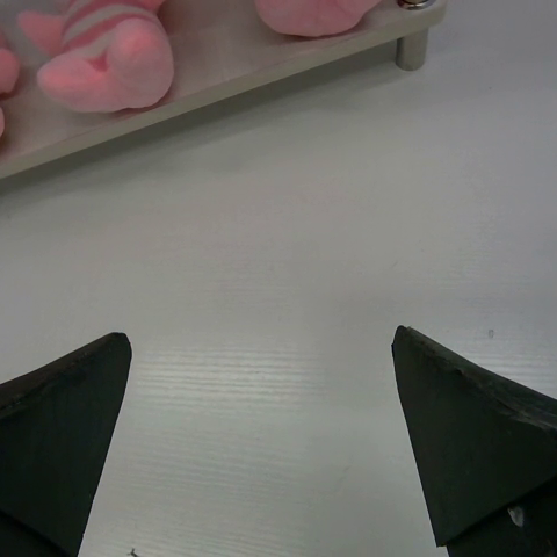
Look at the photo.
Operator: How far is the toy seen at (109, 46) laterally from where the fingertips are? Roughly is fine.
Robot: left 4 in
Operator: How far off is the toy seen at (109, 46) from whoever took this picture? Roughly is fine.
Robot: 12 in
